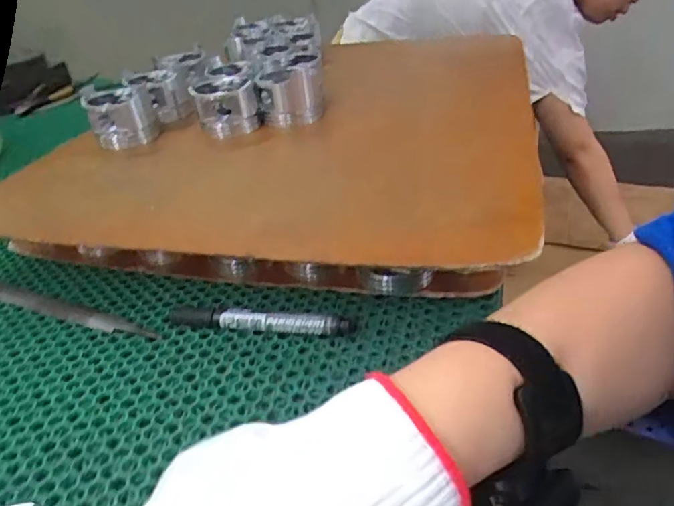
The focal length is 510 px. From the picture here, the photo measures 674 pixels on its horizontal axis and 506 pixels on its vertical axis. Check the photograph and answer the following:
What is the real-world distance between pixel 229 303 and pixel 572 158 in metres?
1.04

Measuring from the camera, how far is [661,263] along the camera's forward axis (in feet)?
0.79

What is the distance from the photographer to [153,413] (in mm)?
337

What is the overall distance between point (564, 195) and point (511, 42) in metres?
0.58

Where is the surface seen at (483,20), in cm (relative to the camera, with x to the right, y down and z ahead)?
(28.7, -45.6, 99.5)

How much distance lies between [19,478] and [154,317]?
0.15m

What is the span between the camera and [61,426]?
33.6cm

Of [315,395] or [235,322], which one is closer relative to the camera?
[315,395]

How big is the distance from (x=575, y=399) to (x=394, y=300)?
0.21 m

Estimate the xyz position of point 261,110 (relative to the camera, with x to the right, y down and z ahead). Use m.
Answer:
(-0.082, -0.156, 0.554)

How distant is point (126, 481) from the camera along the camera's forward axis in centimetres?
29.8

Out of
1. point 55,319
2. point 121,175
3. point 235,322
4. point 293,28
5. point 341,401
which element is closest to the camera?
point 341,401

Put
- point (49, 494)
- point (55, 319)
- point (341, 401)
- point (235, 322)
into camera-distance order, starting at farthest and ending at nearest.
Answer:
point (55, 319), point (235, 322), point (49, 494), point (341, 401)

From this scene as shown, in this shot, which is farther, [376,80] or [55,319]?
[376,80]

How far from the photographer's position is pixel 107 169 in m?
0.53

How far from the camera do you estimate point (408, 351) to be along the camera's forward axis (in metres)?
0.36

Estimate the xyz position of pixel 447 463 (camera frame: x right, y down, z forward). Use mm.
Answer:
(37, 70, 170)

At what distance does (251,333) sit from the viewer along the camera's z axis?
38.8 cm

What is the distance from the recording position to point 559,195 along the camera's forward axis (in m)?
1.30

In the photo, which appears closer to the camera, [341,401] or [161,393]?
[341,401]

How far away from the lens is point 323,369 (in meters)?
0.36

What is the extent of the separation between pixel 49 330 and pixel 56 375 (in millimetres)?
56

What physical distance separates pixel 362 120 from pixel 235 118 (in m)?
0.53
